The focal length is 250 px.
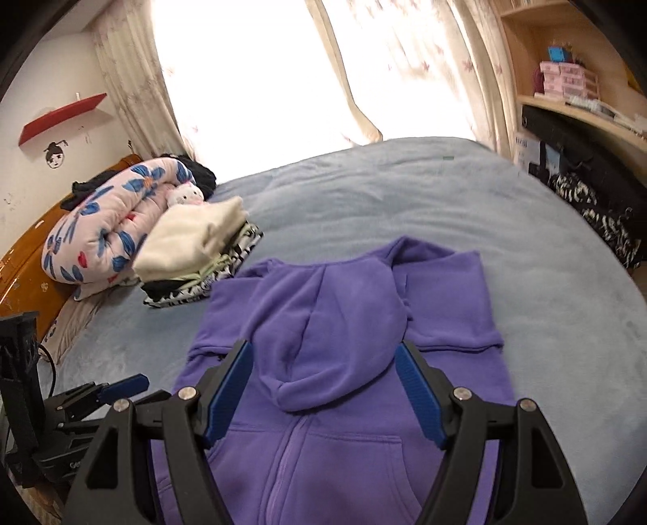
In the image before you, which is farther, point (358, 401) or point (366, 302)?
point (366, 302)

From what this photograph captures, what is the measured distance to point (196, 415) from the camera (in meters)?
0.065

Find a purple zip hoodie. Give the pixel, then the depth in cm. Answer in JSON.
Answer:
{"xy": [344, 335], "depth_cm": 31.9}

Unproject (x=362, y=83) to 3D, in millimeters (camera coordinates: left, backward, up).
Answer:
(-186, -926, 948)

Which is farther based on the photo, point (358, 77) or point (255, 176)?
point (255, 176)

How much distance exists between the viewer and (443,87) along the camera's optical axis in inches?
33.99

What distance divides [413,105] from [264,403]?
1350 mm

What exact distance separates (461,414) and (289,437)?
247mm

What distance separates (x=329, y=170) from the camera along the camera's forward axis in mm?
935

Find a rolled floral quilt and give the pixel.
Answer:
(108,226)

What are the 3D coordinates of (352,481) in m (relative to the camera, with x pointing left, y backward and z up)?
(-0.028, -0.187, -0.207)

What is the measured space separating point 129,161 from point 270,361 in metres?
1.757

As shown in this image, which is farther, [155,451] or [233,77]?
[233,77]

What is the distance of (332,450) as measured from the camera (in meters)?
0.221

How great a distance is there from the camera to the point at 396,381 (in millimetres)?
275

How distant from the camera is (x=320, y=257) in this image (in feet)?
1.719

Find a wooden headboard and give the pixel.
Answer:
(24, 267)

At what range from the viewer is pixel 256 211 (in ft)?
2.655

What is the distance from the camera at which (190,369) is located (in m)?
0.354

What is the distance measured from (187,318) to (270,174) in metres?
0.896
